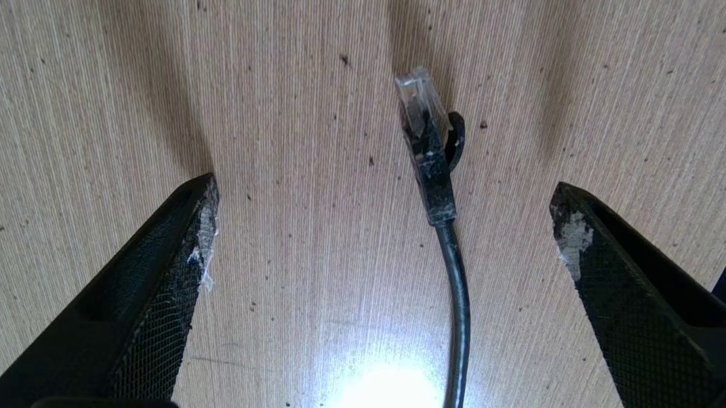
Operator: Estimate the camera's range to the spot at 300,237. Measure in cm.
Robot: About 14.2 cm.
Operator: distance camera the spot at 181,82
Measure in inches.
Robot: About 4.6 in.
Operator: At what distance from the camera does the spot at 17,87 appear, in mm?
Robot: About 116 mm.
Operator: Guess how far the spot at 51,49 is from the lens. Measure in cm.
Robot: About 11.2 cm.
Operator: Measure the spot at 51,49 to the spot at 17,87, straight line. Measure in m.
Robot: About 0.016 m.
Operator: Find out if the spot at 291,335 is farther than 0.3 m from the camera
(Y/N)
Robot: N.
